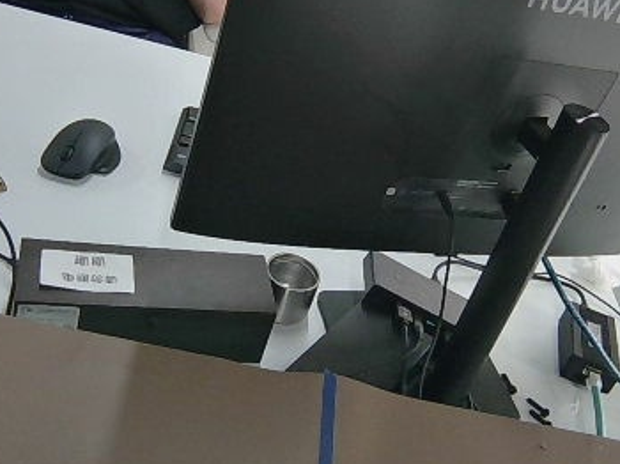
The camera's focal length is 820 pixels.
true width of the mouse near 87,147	8.2 cm
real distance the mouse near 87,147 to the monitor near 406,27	46.6 cm
